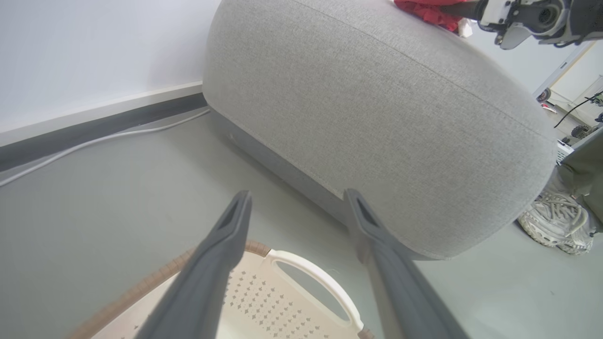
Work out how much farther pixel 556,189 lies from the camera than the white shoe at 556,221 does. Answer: 0.171m
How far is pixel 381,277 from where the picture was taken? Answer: 0.068m
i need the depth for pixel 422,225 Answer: 0.321m
